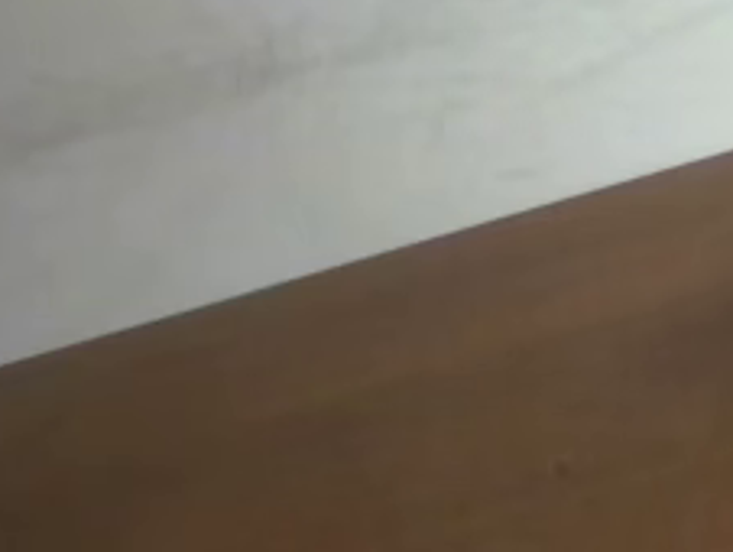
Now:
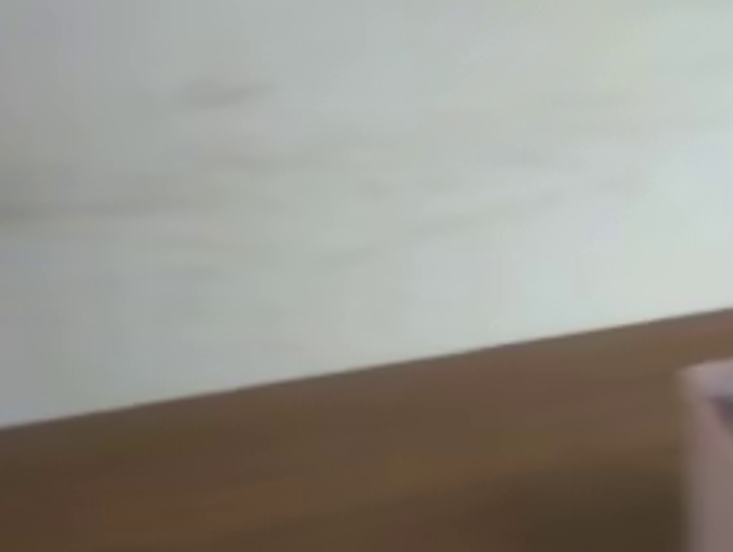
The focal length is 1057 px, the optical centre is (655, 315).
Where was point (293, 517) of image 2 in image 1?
[564, 330]
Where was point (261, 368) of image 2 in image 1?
[515, 196]
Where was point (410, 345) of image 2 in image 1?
[654, 156]
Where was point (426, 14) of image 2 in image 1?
out of view
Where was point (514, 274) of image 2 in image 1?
out of view
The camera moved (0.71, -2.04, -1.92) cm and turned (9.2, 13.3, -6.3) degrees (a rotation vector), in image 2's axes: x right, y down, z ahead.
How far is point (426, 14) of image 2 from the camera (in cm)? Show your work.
Same point in image 1: out of view, so can't triangulate
Depth ~ 57.3 cm
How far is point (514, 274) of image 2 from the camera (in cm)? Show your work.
Same point in image 1: out of view, so can't triangulate
Depth ~ 64.3 cm
